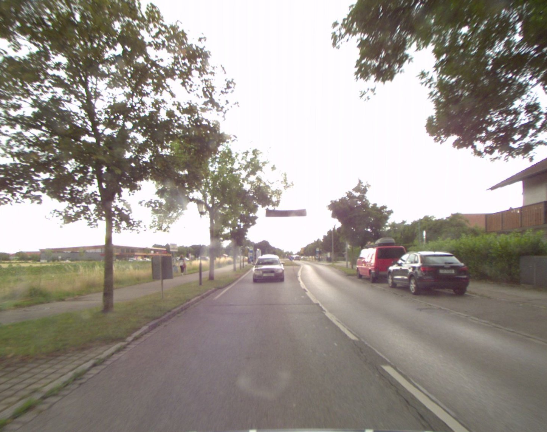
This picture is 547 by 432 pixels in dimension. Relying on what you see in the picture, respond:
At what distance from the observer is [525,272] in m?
14.1

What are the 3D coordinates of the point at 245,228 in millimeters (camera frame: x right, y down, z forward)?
(-2496, 1097, 29029)

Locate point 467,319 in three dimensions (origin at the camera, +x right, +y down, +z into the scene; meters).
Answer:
(4.87, 2.65, 8.80)

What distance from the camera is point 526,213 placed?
2029cm

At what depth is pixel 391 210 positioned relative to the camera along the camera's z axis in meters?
25.6

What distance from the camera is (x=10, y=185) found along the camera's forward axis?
7308 millimetres

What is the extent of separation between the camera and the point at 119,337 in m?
6.22

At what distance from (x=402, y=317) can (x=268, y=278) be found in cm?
1044

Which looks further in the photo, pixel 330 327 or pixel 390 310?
pixel 390 310

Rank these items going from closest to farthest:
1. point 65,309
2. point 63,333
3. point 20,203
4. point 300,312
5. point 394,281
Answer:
point 63,333 → point 20,203 → point 300,312 → point 65,309 → point 394,281

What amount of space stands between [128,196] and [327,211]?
18.9m

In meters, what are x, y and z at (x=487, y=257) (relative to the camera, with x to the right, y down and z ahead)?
(9.99, 2.06, 16.76)

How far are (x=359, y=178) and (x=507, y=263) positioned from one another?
12997 millimetres

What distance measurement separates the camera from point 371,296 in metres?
13.4

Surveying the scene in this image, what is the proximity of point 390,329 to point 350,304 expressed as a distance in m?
3.62

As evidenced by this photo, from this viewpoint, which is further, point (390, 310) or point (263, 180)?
point (263, 180)

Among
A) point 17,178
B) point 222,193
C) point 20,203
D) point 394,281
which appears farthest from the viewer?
point 222,193

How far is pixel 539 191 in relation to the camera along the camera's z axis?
2153 cm

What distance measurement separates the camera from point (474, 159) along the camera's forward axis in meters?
8.49

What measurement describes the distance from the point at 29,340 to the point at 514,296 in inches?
594

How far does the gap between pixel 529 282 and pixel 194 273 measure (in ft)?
80.0

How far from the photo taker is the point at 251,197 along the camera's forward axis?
715 inches

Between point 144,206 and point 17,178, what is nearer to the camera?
point 17,178
